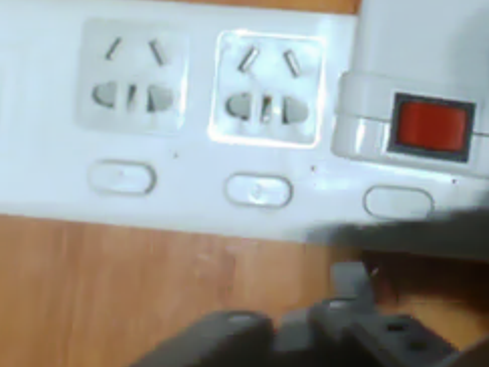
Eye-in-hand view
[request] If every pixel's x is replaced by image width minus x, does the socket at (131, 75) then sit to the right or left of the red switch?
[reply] right
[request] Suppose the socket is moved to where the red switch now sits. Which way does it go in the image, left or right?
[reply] right
